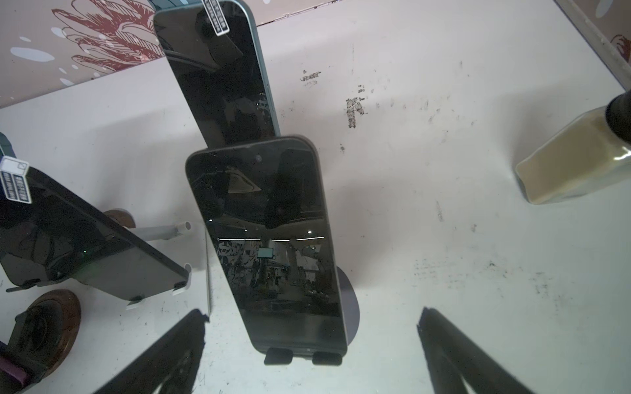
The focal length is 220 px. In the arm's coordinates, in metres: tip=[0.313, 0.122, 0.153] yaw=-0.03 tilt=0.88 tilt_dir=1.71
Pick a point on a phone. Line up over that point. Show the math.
Phone: pixel (270, 245)
Where the gripper would land: (328, 310)
Error right in the picture: about -0.028 m
Error up in the picture: about 0.034 m
Picture right, in the arm's axes = (cos(yaw), sin(yaw)) = (cos(-0.03), sin(-0.03)) = (1.000, -0.030)
Picture up, in the arm's axes = (-sin(yaw), cos(yaw)) = (0.030, 1.000)
Move = error right * picture right + error up * picture up = -0.028 * (1.000, -0.030) + 0.034 * (0.030, 1.000) = (-0.027, 0.035) m
New position = tip + move = (0.313, 0.122) + (-0.027, 0.035) = (0.286, 0.157) m
Distance to move = sqrt((-0.027)^2 + 0.035^2) = 0.044 m
Lined up to begin with (within 0.02 m)? 0.044 >= 0.02, so no
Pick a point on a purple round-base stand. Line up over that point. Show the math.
Purple round-base stand: pixel (354, 307)
Where the gripper would land: (328, 310)
Error right in the picture: about 0.012 m
Error up in the picture: about -0.003 m
Picture right, in the arm's axes = (cos(yaw), sin(yaw)) = (cos(-0.03), sin(-0.03)) = (1.000, -0.030)
Picture up, in the arm's axes = (-sin(yaw), cos(yaw)) = (0.030, 1.000)
Move = error right * picture right + error up * picture up = 0.012 * (1.000, -0.030) + (-0.003) * (0.030, 1.000) = (0.012, -0.003) m
New position = tip + move = (0.313, 0.122) + (0.012, -0.003) = (0.325, 0.119) m
Distance to move = sqrt(0.012^2 + (-0.003)^2) = 0.012 m
Lined up to begin with (within 0.02 m)? 0.012 < 0.02, so yes
